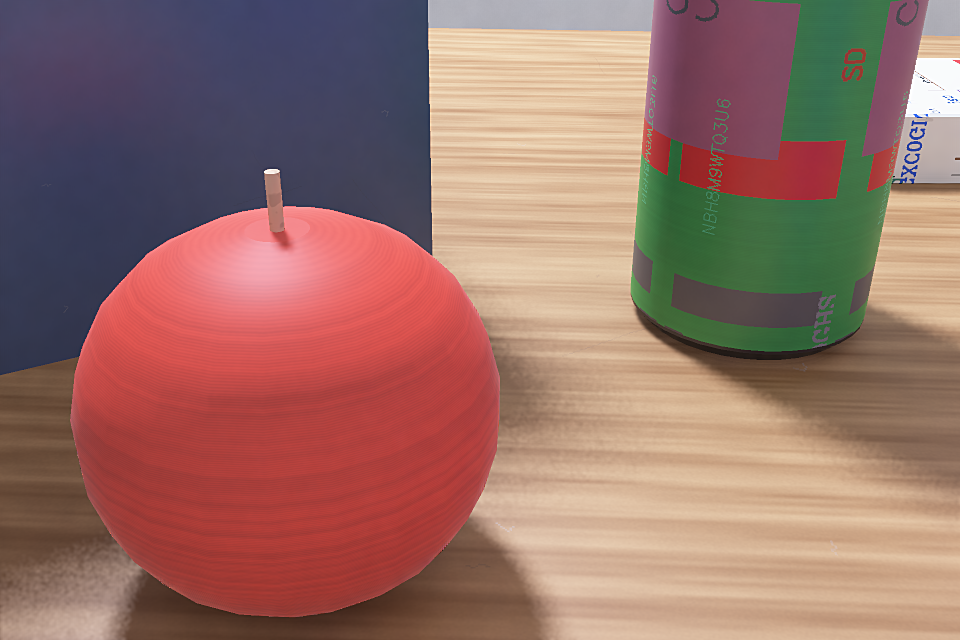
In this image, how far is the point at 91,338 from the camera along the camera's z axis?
168mm

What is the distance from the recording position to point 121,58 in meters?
0.248

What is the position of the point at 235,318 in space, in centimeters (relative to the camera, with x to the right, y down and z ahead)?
(-3.7, 0.0, 15.4)

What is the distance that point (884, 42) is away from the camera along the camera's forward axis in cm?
23.4

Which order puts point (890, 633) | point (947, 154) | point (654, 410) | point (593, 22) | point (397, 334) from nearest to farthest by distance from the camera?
point (397, 334) → point (890, 633) → point (654, 410) → point (947, 154) → point (593, 22)

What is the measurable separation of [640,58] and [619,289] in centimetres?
30.0

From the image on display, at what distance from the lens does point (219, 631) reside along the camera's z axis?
185 millimetres

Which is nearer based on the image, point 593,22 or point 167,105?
point 167,105

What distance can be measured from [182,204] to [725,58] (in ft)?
0.469

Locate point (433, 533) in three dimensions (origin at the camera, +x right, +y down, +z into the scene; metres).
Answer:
(-0.008, 0.035, 0.169)

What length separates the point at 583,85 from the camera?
1.710 ft

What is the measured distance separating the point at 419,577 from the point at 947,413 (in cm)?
14.0

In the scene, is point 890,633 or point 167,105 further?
point 167,105

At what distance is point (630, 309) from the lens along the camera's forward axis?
299 mm

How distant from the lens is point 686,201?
26.0 centimetres

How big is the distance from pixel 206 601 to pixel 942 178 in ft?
1.088

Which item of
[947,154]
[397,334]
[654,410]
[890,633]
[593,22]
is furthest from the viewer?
[593,22]

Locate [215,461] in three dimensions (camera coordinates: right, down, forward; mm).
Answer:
(-39, 21, 150)

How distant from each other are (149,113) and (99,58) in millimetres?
18

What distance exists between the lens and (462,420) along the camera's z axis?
0.167 metres

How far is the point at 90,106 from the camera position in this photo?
0.815 ft

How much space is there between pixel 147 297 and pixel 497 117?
327 mm
